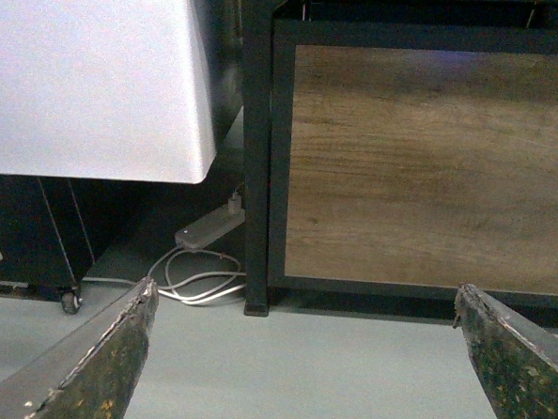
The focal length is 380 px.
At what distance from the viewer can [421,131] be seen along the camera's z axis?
1.736 ft

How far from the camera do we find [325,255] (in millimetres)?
661

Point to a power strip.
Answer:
(209, 231)

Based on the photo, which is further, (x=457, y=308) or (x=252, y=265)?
(x=252, y=265)

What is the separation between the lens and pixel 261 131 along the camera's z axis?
55.3cm

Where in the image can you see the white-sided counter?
[86,79]

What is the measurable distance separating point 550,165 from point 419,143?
193mm

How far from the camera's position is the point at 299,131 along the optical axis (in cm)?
54.6

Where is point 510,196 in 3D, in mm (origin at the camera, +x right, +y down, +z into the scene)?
(352, -19, 572)

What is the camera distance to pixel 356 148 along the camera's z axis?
0.551 meters

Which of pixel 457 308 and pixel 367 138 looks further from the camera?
pixel 367 138

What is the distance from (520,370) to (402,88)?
1.577 feet

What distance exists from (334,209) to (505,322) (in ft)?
1.738

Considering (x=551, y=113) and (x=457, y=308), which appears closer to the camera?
(x=457, y=308)

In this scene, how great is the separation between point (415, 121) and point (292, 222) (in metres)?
0.245

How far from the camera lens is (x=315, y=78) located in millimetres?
506

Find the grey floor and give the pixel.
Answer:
(283, 380)

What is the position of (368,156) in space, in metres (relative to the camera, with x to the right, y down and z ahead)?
(0.132, -0.078, 0.555)

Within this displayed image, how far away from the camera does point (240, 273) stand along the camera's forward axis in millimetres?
827

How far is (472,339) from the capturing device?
92 millimetres
